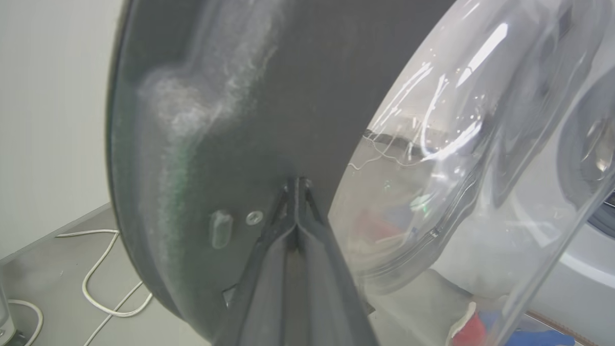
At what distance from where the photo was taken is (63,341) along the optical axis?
0.52 m

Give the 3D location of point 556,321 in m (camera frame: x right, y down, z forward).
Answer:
(0.501, 0.299, 0.477)

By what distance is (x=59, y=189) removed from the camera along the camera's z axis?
63.2 cm

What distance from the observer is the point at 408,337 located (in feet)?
1.76

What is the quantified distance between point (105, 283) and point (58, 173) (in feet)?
1.00

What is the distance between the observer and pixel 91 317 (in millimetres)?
560

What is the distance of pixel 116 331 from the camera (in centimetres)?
54.0

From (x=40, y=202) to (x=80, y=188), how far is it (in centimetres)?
8.9

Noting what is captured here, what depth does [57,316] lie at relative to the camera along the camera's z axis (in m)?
0.56

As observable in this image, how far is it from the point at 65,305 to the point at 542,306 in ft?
3.47

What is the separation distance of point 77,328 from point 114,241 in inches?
10.13

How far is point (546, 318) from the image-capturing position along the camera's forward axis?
48.7cm

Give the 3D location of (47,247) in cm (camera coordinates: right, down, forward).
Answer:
(-76.9, 22.2, 71.0)

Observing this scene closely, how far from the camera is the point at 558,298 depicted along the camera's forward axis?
0.46m

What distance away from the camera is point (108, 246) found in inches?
28.32

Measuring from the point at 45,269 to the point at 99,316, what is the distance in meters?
0.26

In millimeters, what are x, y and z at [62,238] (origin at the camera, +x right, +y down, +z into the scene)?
(-751, 200, 742)
